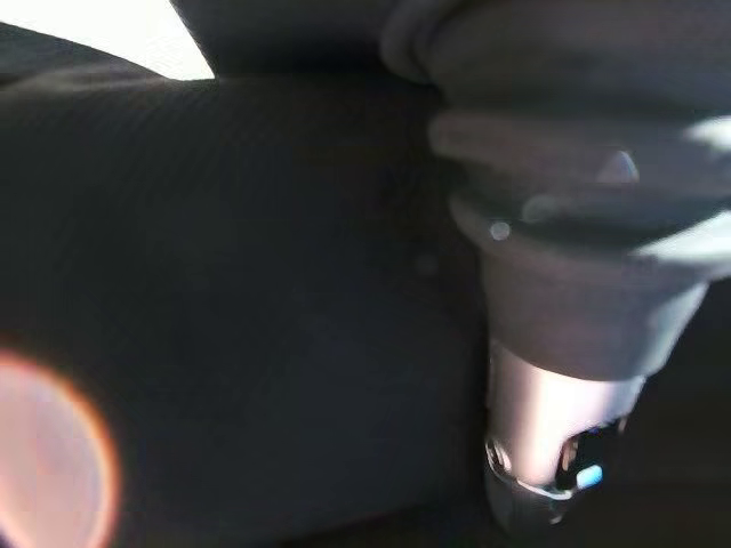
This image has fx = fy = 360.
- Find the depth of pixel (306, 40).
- In camera coordinates, pixel (306, 40) has a depth of 2.7 inches.
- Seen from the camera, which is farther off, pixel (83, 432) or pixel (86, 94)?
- Comparing how far pixel (83, 432) and pixel (86, 94) are from the camera, the farther is pixel (83, 432).
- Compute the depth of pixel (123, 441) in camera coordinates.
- From where the picture was taken, pixel (123, 441) is about 3.8 inches away.
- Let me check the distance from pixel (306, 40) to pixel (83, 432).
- Pixel (306, 40) and pixel (83, 432) are 4.3 inches apart.
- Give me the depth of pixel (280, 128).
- Measured from the camera, pixel (280, 128) is 3.1 inches away.
